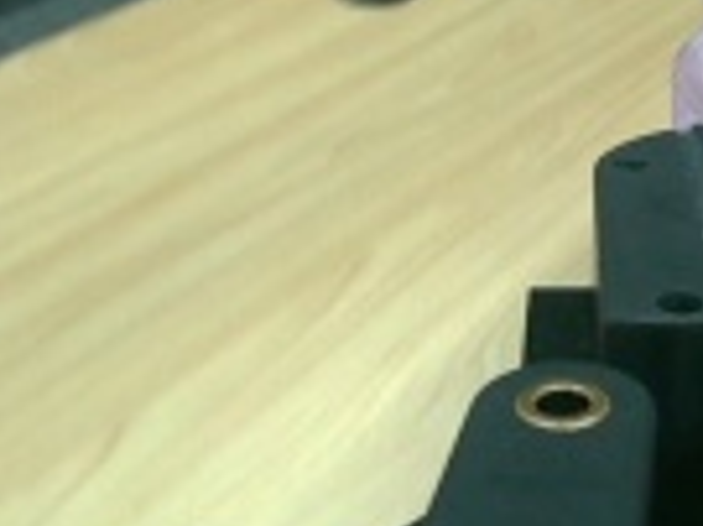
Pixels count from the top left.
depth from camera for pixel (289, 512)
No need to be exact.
Approx. 37 cm
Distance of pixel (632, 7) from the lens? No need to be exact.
Approx. 59 cm
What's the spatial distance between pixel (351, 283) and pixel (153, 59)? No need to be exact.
Approx. 20 cm
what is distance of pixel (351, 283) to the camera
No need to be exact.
Approx. 45 cm
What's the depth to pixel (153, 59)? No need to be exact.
Approx. 59 cm
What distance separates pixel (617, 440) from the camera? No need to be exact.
Approx. 7 cm
